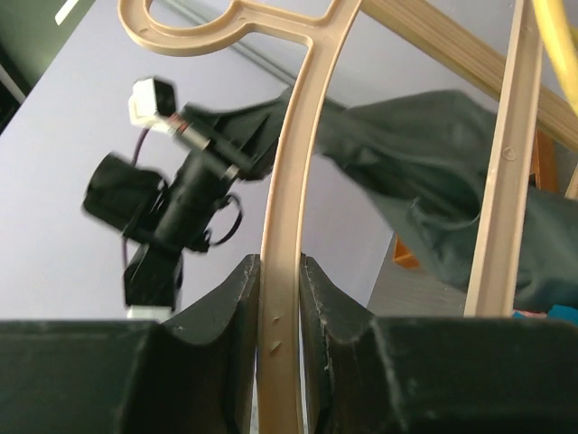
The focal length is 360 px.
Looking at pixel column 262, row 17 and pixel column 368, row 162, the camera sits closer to pixel column 262, row 17.
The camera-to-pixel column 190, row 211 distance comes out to 372 mm.
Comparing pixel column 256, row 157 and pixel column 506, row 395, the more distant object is pixel column 256, row 157.
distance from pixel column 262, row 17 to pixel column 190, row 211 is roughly 226 mm
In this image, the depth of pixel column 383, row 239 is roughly 1015 mm.
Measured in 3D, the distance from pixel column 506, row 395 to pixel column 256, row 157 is 328 mm.
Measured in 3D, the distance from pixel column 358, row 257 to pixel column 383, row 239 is 89 mm.
